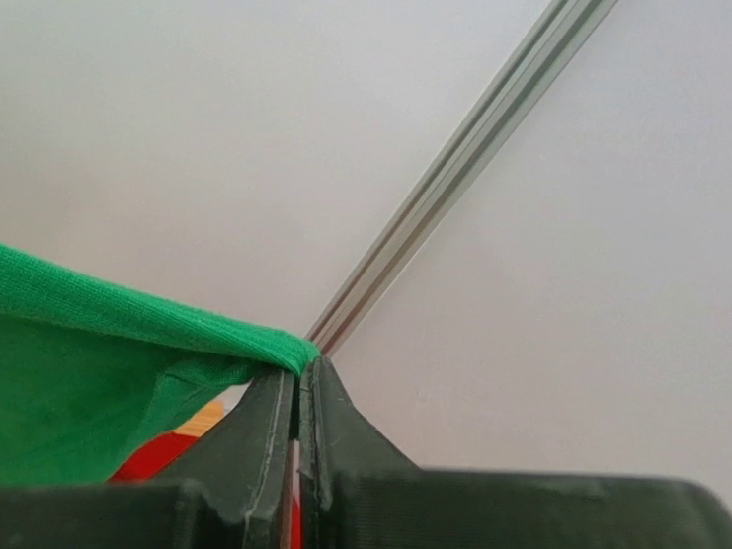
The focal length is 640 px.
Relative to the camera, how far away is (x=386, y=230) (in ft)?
2.159

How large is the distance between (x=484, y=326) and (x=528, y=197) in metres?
0.110

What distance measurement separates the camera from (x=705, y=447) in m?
0.366

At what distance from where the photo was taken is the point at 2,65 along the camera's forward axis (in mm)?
458

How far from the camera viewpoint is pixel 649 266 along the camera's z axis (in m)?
0.426

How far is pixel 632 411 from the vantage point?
16.05 inches

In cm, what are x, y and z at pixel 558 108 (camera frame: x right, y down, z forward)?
(15.2, -13.3, 53.3)

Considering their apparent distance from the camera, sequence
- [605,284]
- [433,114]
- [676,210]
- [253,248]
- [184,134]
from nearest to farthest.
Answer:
[676,210], [605,284], [184,134], [433,114], [253,248]

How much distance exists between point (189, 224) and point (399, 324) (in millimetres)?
229

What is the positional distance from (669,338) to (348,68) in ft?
1.022

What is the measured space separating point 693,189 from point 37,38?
461mm

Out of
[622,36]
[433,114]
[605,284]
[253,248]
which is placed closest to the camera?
[605,284]

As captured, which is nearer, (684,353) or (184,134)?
(684,353)

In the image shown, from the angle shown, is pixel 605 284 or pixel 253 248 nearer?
pixel 605 284

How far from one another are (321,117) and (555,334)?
262 millimetres

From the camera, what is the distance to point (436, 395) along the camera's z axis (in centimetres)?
56.8

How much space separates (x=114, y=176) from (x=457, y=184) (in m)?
0.312

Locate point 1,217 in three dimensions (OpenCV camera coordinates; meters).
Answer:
(-0.332, -0.052, 0.548)

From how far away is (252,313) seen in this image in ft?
2.326

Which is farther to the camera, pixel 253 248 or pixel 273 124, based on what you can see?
pixel 253 248

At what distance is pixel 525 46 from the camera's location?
0.541m

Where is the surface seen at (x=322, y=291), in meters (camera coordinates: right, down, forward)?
(-0.050, 0.019, 0.706)

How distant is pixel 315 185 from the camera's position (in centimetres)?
60.1
